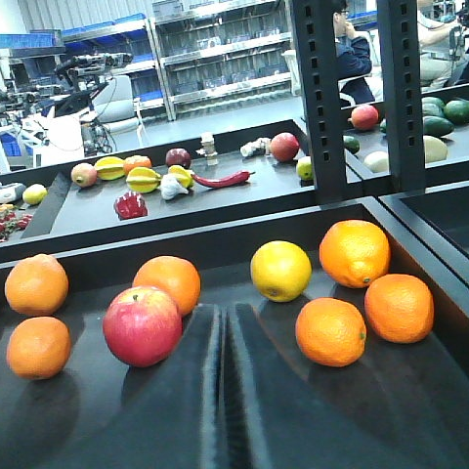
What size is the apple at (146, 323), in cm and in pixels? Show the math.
Physical size ≈ 9.2 cm
Edges: (105, 340), (178, 311)
Size in pixels = √((178 - 105)² + (340 - 311)²) = 79 px
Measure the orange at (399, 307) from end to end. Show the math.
Physical size ≈ 7.5 cm
Edges: (399, 274), (399, 342)
Size in pixels = 342 - 274 = 68 px
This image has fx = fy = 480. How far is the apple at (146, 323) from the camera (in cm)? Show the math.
Distance from the camera = focal length · physical size / size in pixels = 480 · 9.2 / 79 = 55.9 cm
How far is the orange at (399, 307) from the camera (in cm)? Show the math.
Distance from the camera = focal length · physical size / size in pixels = 480 · 7.5 / 68 = 52.9 cm
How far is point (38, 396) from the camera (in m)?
0.588
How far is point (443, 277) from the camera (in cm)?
53.8
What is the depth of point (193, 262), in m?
0.823
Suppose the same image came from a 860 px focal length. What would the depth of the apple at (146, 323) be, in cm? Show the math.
Distance from the camera = focal length · physical size / size in pixels = 860 · 9.2 / 79 = 100.2 cm
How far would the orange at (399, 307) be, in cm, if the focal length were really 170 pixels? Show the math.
Distance from the camera = focal length · physical size / size in pixels = 170 · 7.5 / 68 = 18.8 cm
